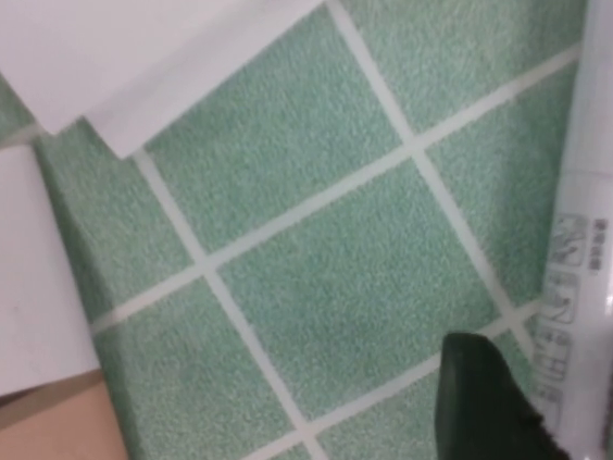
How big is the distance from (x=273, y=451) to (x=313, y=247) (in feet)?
0.136

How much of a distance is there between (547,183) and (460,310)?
29 mm

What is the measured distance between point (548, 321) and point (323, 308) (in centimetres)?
4.2

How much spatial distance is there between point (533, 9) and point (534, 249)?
1.80 inches

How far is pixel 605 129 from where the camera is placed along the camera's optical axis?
0.392ft

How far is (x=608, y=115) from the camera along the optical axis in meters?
0.119

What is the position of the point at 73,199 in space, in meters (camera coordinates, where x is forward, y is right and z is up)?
(0.132, -0.046, 0.006)

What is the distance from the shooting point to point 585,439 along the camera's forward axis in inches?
4.64

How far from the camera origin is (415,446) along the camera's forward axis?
0.129 metres

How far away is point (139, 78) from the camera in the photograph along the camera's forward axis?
0.412 ft

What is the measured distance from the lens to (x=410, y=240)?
0.421 feet

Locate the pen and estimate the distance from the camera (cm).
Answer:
(596, 227), 11.8 cm

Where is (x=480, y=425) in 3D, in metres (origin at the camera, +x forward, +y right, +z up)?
(0.082, 0.022, -0.025)

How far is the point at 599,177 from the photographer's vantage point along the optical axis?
119 mm

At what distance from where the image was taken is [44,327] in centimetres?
12.9
